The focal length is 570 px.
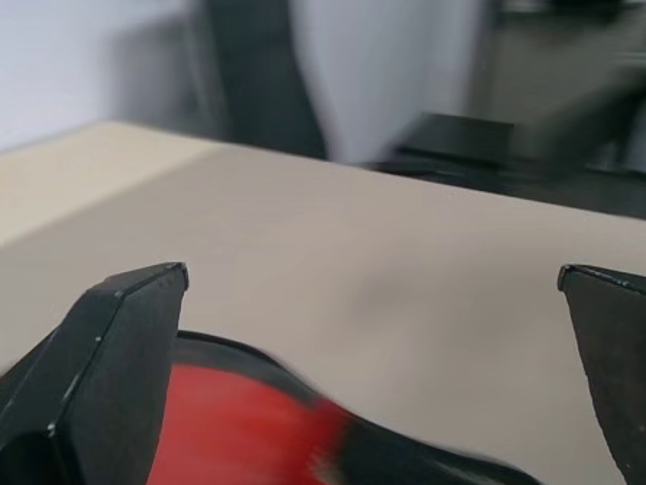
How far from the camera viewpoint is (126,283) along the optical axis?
0.275 ft

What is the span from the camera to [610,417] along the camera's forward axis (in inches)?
3.38

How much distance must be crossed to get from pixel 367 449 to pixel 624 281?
0.744 ft

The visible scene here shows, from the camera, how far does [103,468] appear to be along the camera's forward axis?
0.219ft

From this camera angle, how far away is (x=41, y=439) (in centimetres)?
5.8

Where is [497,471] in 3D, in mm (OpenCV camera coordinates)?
(84, 110, 275)

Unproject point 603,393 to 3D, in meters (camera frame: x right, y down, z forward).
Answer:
(0.044, 0.023, 0.088)

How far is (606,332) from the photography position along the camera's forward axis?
3.47 inches

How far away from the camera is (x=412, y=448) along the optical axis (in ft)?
0.956

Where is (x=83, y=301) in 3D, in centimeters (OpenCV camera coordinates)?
(-3.1, 0.8, 7.6)

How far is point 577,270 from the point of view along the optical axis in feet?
0.332

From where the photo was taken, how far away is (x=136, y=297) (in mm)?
80

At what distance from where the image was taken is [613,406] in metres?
0.085
